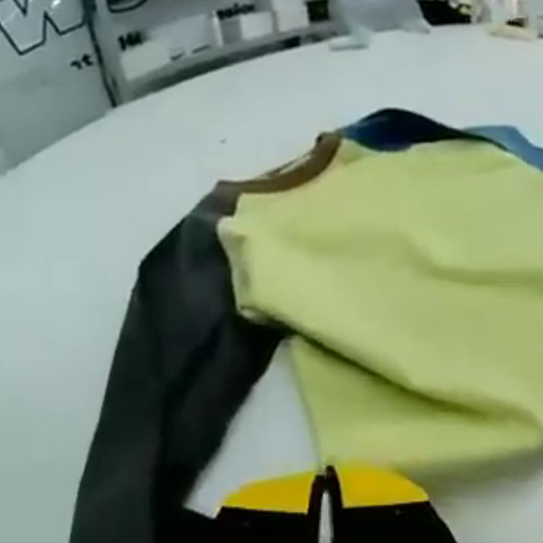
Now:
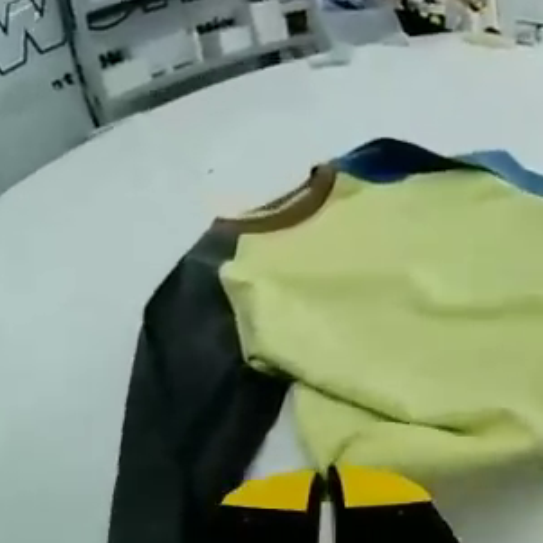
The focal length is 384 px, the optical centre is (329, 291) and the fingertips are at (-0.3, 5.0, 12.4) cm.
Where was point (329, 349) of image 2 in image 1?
[326, 303]
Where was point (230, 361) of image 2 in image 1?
[221, 310]
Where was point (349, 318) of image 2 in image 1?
[347, 273]
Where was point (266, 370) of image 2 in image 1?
[258, 320]
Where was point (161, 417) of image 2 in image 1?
[147, 368]
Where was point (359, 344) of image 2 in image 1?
[358, 300]
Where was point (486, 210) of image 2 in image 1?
[489, 180]
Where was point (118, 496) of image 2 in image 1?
[93, 453]
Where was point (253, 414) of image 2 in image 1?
[242, 367]
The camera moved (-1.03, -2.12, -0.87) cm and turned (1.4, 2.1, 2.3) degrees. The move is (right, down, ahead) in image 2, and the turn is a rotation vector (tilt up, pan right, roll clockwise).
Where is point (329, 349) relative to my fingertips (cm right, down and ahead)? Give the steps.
Same point in image 1: (326, 303)
Lens distortion: small
With the camera's turn undone = (326, 303) rotated by (-1.4, -2.1, -2.3) degrees = (313, 313)
Disparity in y = 313 - 349 = -36 px
Pixels from centre = 313 - 291 = 22 px
Depth = (focal length * move down - pixels from centre * move ahead) / disparity = (384 * (-2.12) - 22 * (-0.87)) / (-36) = (-814.08 - (-19.14)) / (-36) = -794.94 / (-36) = 22.1 cm
Right of the camera = (x - centre x) * depth / focal length = (329 - 329) * 22.1 / 384 = 0.0 cm
Down from the camera = (y - centre y) * depth / focal length = (349 - 291) * 22.1 / 384 = 3.3 cm
Offset = (right, down, depth) - fingertips = (0.0, 3.3, 22.1) - (-0.3, 5.0, 12.4) = (0.3, -1.7, 9.7) cm
Between the fingers? no
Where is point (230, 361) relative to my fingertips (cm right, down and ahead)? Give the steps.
Same point in image 1: (221, 310)
Lens distortion: small
With the camera's turn undone = (221, 310) rotated by (-1.4, -2.1, -2.3) degrees = (207, 324)
Disparity in y = 324 - 361 = -37 px
Pixels from centre = 324 - 291 = 33 px
Depth = (focal length * move down - pixels from centre * move ahead) / disparity = (384 * (-2.12) - 33 * (-0.87)) / (-37) = (-814.08 - (-28.71)) / (-37) = -785.37 / (-37) = 21.2 cm
Right of the camera ~ -5.7 cm
Down from the camera ~ 4.0 cm
Offset = (right, down, depth) - fingertips = (-5.7, 4.0, 21.2) - (-0.3, 5.0, 12.4) = (-5.4, -1.0, 8.8) cm
Between the fingers? no
